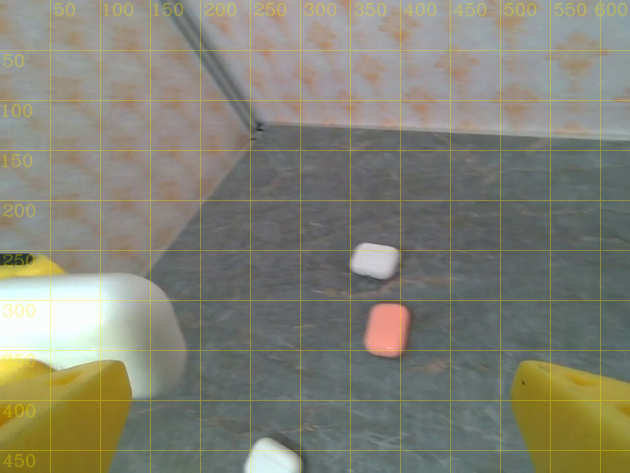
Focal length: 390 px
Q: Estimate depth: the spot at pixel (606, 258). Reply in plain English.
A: It's 38.4 cm away.
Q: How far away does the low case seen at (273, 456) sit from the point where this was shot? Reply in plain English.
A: Roughly 38.9 cm.
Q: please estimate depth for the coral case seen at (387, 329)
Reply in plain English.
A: Roughly 41.8 cm from the viewpoint.
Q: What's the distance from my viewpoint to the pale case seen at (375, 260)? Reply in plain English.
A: Around 48.1 cm.
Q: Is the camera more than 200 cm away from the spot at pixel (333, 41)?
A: nope
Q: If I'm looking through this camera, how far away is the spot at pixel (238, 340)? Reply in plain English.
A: Its depth is about 52.1 cm.
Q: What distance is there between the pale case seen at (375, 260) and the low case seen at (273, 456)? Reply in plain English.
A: approx 24.4 cm
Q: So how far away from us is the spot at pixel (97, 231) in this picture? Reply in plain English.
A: The camera is 71.4 cm from the spot at pixel (97, 231).
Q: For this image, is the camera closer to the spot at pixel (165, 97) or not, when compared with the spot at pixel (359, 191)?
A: nope
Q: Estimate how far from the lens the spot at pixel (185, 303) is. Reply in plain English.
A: Maybe 61.5 cm.
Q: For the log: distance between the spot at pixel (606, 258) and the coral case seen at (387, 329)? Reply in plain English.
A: Just about 23.2 cm.
